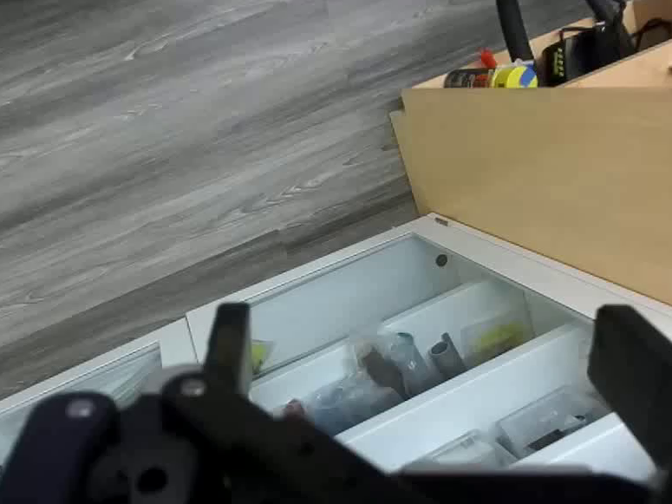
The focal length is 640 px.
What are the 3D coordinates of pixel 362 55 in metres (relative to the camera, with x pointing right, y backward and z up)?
(0.060, -1.477, 0.451)

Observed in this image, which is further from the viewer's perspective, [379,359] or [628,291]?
[379,359]

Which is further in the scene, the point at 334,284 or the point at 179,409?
the point at 334,284

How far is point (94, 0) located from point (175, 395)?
53.75 inches

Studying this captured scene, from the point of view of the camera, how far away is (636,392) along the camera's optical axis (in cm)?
14.3

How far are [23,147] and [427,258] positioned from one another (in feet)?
2.985

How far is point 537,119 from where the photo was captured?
0.978 m

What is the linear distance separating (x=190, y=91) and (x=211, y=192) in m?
0.225

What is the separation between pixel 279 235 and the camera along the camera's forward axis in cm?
152.4

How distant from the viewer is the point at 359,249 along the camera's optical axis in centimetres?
145.0

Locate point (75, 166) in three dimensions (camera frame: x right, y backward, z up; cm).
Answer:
(-55.8, -133.6, 18.3)

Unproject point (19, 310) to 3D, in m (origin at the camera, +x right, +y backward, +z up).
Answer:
(-0.699, -1.369, -0.128)

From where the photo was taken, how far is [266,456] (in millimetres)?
88

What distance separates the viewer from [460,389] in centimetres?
92.2

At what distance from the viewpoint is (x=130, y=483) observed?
4.30 inches

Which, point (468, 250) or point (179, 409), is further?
point (468, 250)

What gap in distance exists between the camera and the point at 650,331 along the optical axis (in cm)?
14.4

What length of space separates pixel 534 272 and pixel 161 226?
2.655ft

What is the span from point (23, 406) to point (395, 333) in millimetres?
789

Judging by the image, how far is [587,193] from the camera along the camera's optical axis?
93.4cm

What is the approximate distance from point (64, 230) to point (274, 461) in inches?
55.20

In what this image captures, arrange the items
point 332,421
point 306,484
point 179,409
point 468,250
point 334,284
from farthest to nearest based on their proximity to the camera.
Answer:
point 334,284 > point 468,250 > point 332,421 > point 179,409 > point 306,484

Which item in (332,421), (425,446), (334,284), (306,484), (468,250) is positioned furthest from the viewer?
(334,284)
